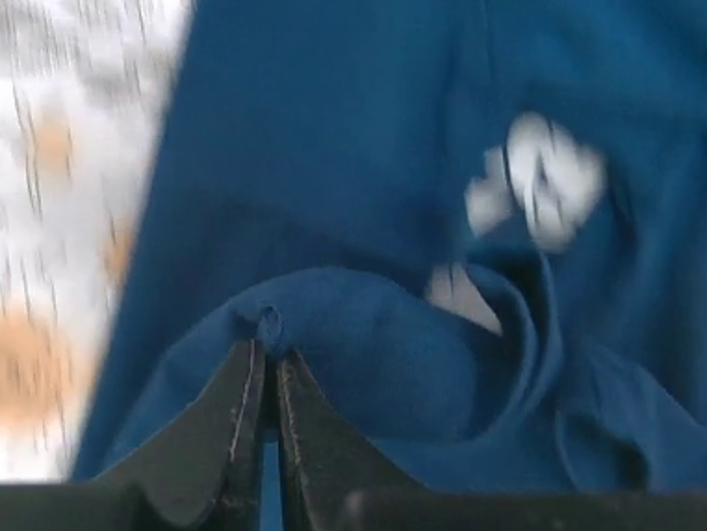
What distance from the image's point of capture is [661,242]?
0.221m

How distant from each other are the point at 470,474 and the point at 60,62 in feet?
0.509

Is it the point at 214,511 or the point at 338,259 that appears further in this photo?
the point at 338,259

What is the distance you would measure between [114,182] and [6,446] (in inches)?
3.55

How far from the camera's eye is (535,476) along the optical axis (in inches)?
8.22

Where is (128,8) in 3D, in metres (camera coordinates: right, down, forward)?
(-0.059, -0.068, 0.188)

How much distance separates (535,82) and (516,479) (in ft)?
0.357

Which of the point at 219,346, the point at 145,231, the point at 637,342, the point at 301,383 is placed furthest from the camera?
the point at 637,342

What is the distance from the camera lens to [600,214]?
22.1cm

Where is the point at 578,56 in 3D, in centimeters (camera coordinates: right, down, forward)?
(5.9, -5.5, 20.0)

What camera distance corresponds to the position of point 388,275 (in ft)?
0.695

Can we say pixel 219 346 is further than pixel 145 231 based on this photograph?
No

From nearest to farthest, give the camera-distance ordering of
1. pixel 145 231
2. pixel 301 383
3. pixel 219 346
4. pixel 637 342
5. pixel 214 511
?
pixel 214 511
pixel 301 383
pixel 219 346
pixel 145 231
pixel 637 342

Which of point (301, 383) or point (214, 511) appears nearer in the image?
point (214, 511)

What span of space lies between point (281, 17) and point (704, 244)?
137mm

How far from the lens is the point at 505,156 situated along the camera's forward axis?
212 millimetres

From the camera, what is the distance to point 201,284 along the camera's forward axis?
205 mm

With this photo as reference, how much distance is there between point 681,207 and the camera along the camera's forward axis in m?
0.219

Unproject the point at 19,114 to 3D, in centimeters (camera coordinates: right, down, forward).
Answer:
(-9.1, -4.1, 19.0)

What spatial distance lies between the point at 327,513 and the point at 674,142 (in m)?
0.181

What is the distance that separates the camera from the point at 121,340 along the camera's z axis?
20.9 cm

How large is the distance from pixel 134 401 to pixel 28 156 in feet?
0.251

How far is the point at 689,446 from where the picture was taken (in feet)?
0.730
